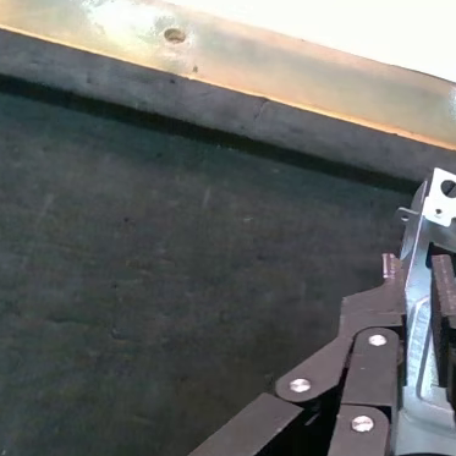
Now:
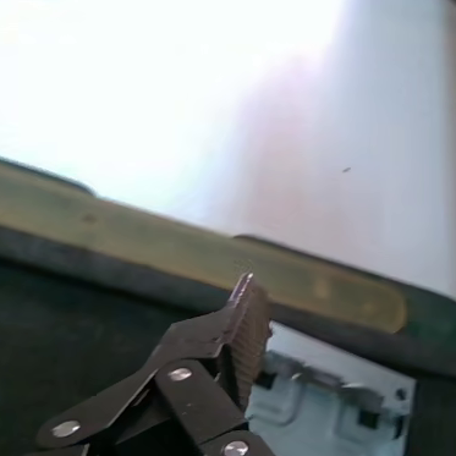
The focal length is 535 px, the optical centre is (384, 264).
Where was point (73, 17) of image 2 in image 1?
out of view
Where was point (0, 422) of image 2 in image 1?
[85, 327]
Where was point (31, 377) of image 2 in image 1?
[120, 261]
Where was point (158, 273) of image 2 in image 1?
[279, 109]
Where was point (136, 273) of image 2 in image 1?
[248, 109]
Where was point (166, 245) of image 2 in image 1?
[284, 71]
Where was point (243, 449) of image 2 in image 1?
on the gripper
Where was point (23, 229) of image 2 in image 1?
[83, 48]
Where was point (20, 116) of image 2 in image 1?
out of view
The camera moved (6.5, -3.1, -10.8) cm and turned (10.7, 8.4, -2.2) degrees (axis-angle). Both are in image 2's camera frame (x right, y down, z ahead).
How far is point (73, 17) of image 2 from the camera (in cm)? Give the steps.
In image 1: out of view, so can't triangulate
Depth ≈ 44.7 cm
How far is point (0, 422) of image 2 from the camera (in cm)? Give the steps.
In image 1: (85, 327)
Lens distortion: too large to triangulate
Depth ≈ 25.7 cm
